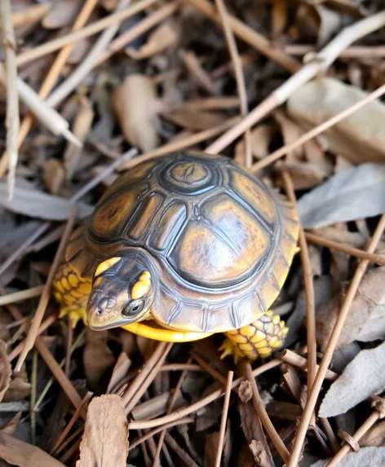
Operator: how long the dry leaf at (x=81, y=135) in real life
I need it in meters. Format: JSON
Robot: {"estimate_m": 0.038}
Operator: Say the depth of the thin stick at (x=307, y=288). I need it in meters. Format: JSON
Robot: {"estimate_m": 0.242}
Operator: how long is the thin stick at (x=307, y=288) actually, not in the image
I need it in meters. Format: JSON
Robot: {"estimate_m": 0.094}
